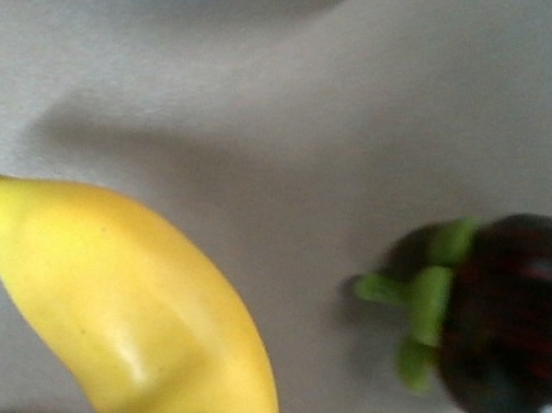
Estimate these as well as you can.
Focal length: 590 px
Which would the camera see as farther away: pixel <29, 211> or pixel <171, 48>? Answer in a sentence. My answer is pixel <171, 48>.
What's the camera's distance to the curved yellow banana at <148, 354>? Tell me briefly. Estimated at 11.1 cm.
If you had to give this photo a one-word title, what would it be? Fruit
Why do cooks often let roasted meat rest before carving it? Resting helps the meat hold on to its juices when it is cut.
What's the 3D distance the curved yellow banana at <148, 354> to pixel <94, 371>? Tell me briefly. roughly 1.3 cm
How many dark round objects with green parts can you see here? Just one
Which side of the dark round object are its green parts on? On its left side
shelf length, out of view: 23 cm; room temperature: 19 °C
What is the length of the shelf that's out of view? The shelf is 23 cm long.
